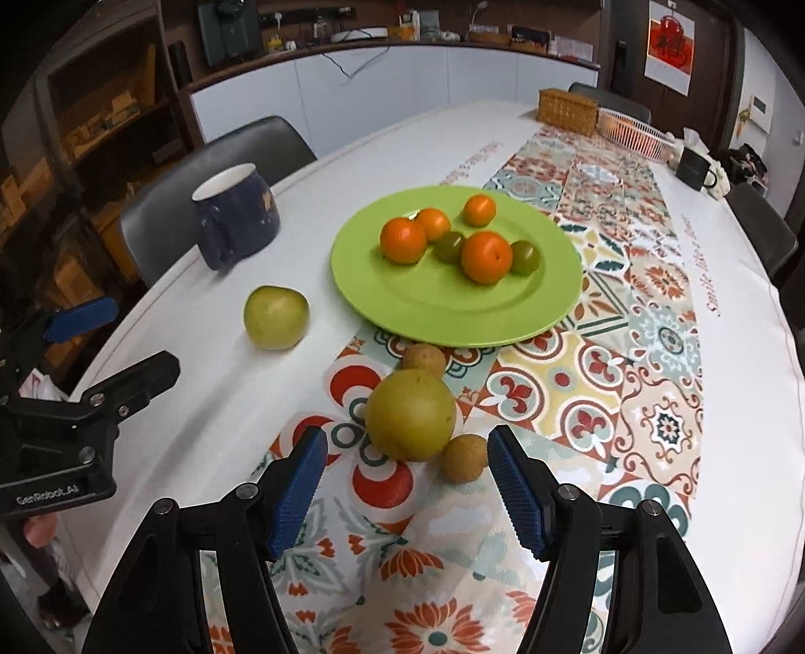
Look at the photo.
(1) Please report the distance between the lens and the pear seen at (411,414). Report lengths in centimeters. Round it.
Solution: 14 cm.
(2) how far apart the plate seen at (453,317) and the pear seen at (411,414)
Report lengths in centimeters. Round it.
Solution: 9 cm.
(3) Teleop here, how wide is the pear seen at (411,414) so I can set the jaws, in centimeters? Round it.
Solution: 5 cm.
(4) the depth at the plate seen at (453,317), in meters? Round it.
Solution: 0.21 m.
